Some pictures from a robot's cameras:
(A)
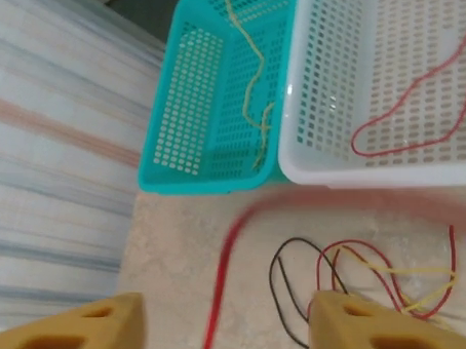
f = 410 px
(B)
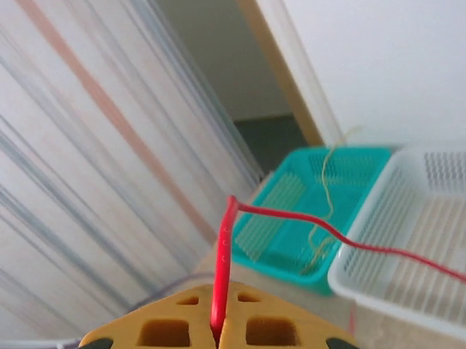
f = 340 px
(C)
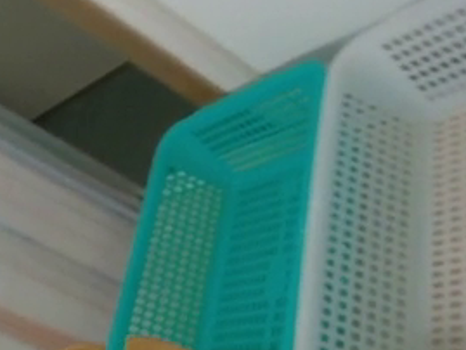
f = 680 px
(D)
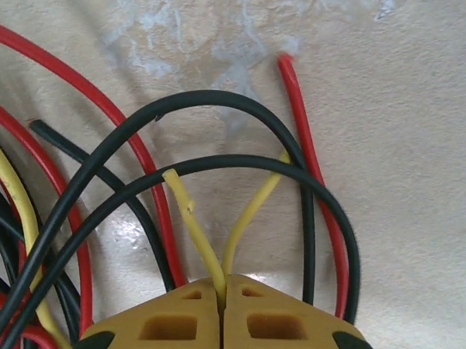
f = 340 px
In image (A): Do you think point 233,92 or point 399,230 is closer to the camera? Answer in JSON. {"answer": "point 399,230"}
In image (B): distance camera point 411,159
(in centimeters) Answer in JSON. {"answer_cm": 67.6}
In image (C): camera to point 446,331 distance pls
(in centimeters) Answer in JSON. {"answer_cm": 57.8}
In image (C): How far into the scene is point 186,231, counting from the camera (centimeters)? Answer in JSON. {"answer_cm": 82.4}
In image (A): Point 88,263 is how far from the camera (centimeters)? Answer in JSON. {"answer_cm": 79.0}
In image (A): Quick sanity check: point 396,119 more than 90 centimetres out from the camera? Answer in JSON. {"answer": false}
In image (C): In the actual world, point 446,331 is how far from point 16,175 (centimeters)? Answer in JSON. {"answer_cm": 61.6}
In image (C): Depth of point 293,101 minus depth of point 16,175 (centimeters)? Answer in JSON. {"answer_cm": -20.7}
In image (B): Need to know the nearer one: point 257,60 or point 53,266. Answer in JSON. {"answer": "point 53,266"}
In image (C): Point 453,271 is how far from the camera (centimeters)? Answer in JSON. {"answer_cm": 59.9}
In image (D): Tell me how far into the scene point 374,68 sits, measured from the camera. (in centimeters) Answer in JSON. {"answer_cm": 8.6}
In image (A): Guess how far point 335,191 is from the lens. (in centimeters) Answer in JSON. {"answer_cm": 48.7}
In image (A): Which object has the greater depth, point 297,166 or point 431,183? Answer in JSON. {"answer": "point 297,166"}
